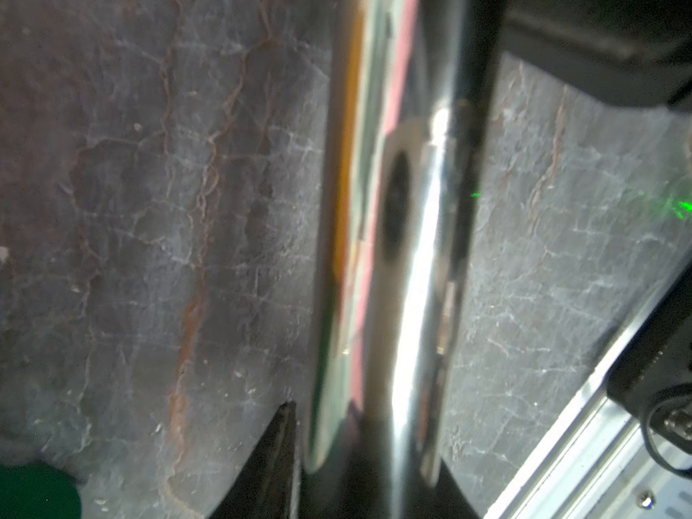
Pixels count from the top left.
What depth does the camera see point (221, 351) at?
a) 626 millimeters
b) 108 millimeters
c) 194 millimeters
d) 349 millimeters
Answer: b) 108 millimeters
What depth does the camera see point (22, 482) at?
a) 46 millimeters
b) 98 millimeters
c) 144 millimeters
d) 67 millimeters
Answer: b) 98 millimeters
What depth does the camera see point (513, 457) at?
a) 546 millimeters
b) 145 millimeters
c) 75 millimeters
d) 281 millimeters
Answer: b) 145 millimeters
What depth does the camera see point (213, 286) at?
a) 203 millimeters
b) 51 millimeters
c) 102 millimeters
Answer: c) 102 millimeters
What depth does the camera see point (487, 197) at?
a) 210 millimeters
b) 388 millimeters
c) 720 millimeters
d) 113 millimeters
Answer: d) 113 millimeters
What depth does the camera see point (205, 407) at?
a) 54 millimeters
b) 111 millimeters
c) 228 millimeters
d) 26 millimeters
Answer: b) 111 millimeters
